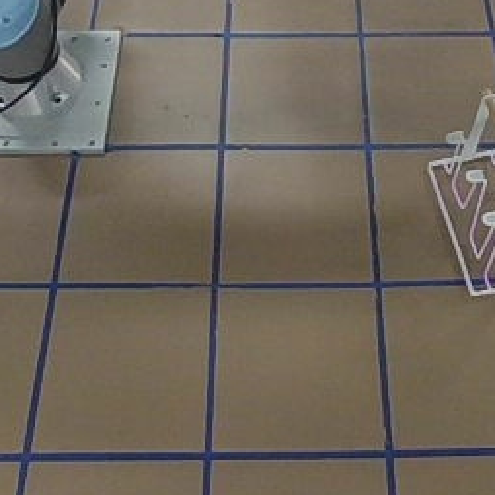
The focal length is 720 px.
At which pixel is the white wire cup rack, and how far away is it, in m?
(490, 193), 1.136 m
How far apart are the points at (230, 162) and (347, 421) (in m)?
0.444
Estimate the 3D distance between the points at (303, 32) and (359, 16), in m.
0.110
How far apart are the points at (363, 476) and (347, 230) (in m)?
0.352
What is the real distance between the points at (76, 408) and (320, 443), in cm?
33.3
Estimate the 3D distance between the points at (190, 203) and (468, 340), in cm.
46.7
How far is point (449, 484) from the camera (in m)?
0.926
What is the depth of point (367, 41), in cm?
129.3
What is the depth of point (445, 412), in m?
0.971
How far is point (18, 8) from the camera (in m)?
1.021
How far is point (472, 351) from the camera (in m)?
1.011
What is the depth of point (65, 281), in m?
1.069
